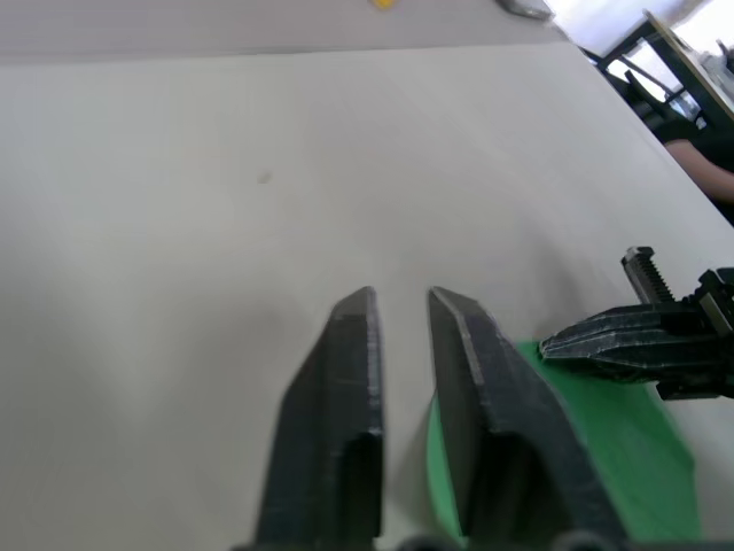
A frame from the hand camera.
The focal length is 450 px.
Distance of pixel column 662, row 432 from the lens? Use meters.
0.244 m.

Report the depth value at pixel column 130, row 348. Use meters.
0.124 m.

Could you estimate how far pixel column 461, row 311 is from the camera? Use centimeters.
8.0 cm.

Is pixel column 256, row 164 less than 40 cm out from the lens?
Yes.

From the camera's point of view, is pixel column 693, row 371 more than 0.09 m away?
Yes.

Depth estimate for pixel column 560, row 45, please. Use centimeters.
59.4 cm.

